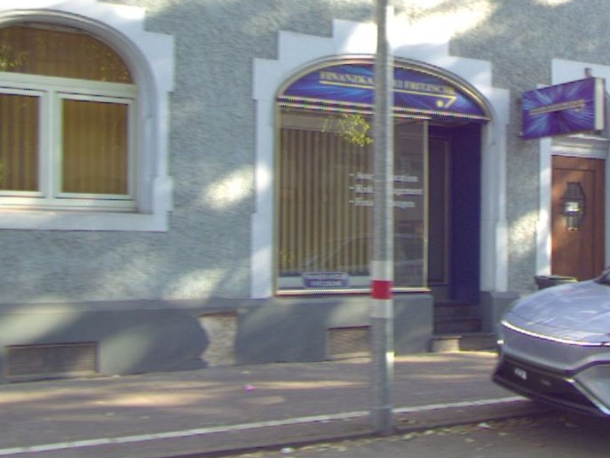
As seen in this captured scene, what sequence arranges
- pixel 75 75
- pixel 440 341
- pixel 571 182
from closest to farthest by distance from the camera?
pixel 75 75
pixel 440 341
pixel 571 182

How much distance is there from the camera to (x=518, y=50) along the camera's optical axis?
37.2ft

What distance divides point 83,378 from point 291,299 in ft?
7.95

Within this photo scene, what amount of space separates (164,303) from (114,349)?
66 cm

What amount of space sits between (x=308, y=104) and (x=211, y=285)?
2407 mm

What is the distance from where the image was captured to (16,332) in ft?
28.0

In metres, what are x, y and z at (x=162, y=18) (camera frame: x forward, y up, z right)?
(9.24, 2.11, -1.48)

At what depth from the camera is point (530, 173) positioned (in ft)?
37.7

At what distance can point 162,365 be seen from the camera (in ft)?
30.0

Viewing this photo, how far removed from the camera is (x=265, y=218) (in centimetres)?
977

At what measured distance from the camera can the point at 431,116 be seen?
458 inches

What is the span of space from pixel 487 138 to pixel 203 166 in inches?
153

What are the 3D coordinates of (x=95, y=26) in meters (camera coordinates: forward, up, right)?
(8.98, 1.96, -2.09)

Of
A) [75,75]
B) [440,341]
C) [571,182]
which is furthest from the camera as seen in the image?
[571,182]

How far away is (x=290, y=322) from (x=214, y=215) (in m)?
1.44

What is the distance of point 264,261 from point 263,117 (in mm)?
1524

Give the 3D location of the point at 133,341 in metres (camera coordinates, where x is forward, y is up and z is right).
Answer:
(9.03, -1.10, -1.72)

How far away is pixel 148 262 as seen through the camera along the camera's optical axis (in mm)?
9168

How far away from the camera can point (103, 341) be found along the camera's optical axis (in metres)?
8.88

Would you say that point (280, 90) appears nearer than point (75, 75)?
No

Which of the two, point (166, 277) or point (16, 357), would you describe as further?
point (166, 277)

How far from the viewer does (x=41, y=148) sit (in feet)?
29.3

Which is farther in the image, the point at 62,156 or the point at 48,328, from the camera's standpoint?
the point at 62,156
